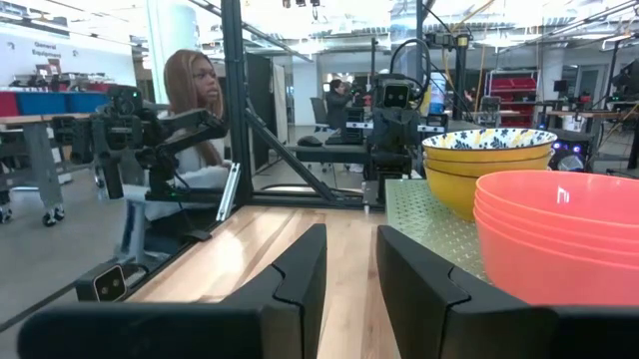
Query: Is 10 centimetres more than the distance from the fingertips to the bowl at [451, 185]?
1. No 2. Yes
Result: 1. No
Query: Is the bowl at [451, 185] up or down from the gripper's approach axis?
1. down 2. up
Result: 1. down
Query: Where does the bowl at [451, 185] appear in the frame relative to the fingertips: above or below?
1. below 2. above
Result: 2. above
